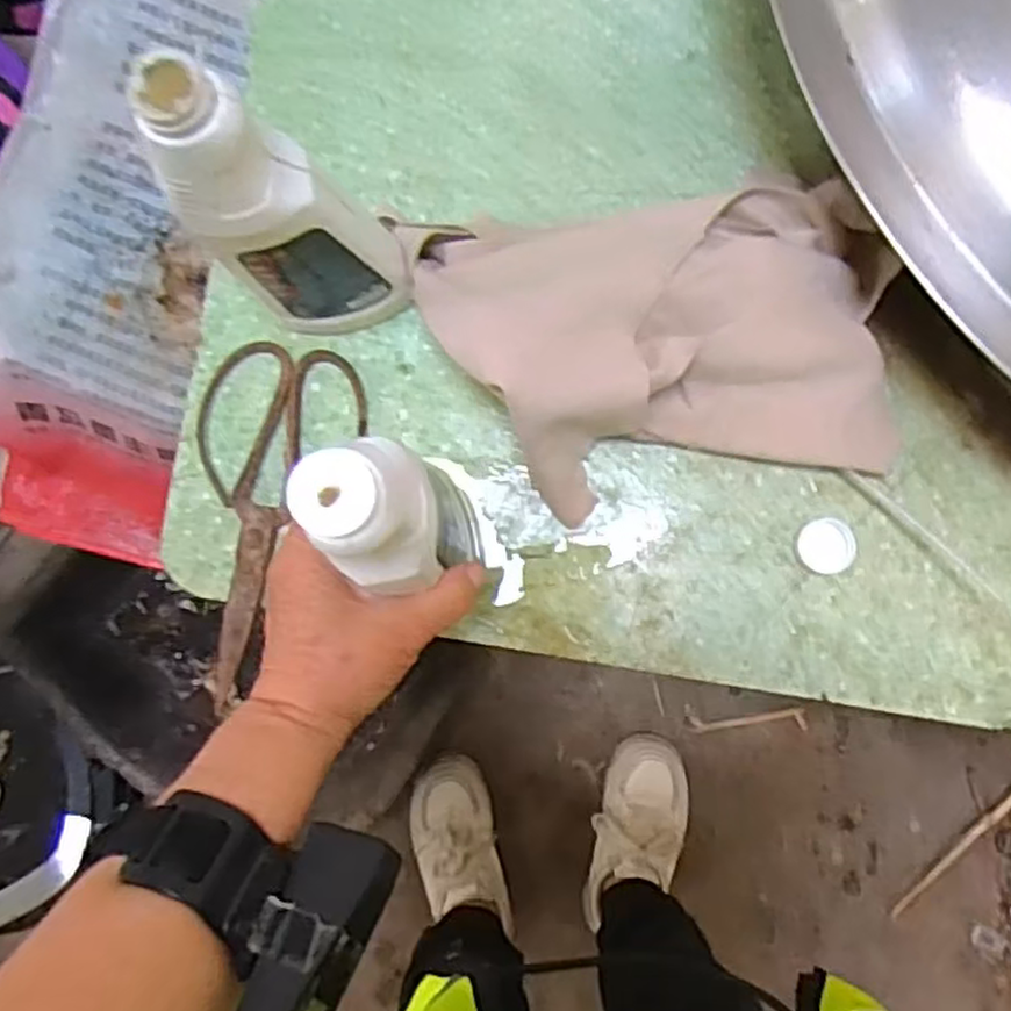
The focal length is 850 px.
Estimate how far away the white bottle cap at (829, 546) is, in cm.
46.9
